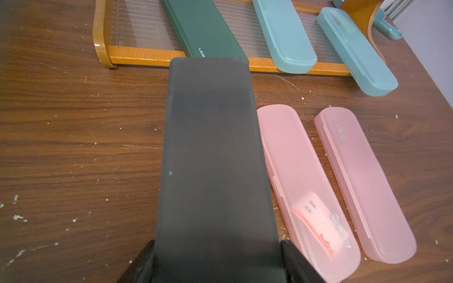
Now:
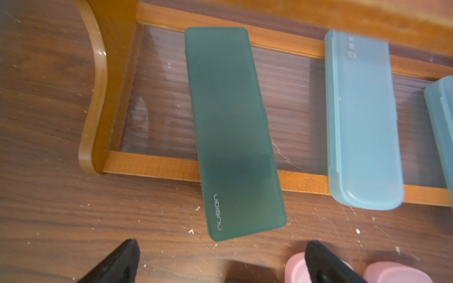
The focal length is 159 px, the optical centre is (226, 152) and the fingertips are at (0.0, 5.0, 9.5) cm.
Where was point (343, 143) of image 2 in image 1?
[274, 33]
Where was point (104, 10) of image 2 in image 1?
out of view
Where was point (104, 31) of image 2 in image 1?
out of view
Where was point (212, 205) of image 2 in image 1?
[199, 53]
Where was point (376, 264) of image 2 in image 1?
[319, 113]
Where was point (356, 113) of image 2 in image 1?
[278, 20]
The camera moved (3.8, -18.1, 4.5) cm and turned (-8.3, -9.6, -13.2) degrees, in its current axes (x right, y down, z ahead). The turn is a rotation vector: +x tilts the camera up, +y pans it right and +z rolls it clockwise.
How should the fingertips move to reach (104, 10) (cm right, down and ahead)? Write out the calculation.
In image 1: out of view, so can't triangulate
Depth ≈ 13.5 cm
Right of the camera ≈ -10.4 cm
Down from the camera ≈ -11.4 cm
Offset = (right, down, depth) − fingertips = (-10.4, -11.4, 13.5) − (0.0, 5.0, 9.5) = (-10.4, -16.4, 4.0) cm
Would the fingertips close on that exact spot? no
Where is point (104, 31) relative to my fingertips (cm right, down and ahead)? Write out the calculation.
In image 1: out of view, so can't triangulate
Depth ≈ 13.8 cm
Right of the camera ≈ -10.6 cm
Down from the camera ≈ -9.9 cm
Offset = (right, down, depth) − fingertips = (-10.6, -9.9, 13.8) − (0.0, 5.0, 9.5) = (-10.6, -14.9, 4.3) cm
Would the fingertips close on that exact spot? no
